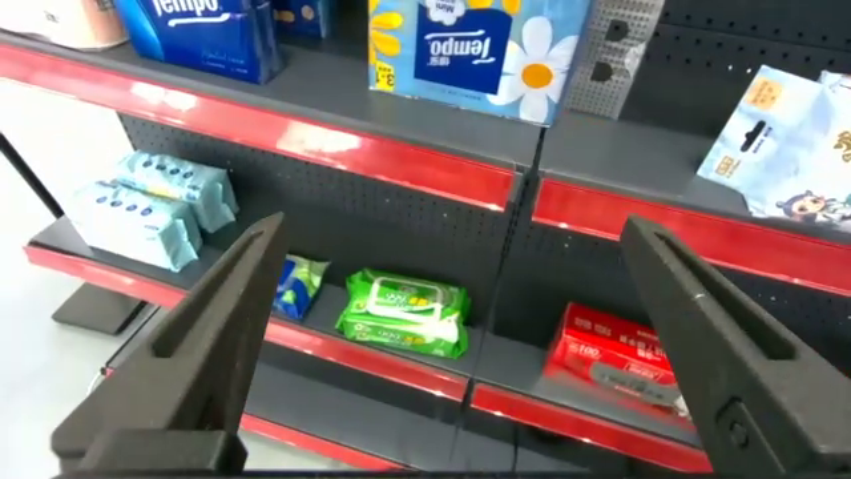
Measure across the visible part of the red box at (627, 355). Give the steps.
True size ≈ 10.1 cm
Edges: (615, 389), (638, 325)
Size in pixels = √((638 - 615)² + (389 - 325)²) = 68 px
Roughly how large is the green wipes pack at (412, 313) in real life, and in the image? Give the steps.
True size ≈ 17.2 cm
Edges: (349, 302), (461, 323)
Size in pixels = √((461 - 349)² + (323 - 302)²) = 114 px
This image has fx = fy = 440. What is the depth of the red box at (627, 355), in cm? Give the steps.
Distance from the camera = focal length × true size / size in pixels = 440 × 10.1 / 68 = 65.4 cm
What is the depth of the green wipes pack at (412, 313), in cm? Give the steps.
Distance from the camera = focal length × true size / size in pixels = 440 × 17.2 / 114 = 66.4 cm
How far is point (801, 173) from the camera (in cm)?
33.2
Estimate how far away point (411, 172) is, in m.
0.402
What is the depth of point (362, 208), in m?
0.763
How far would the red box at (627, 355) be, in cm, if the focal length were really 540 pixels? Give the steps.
Distance from the camera = focal length × true size / size in pixels = 540 × 10.1 / 68 = 80.2 cm
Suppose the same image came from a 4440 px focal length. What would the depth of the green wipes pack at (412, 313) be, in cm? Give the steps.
Distance from the camera = focal length × true size / size in pixels = 4440 × 17.2 / 114 = 669.9 cm
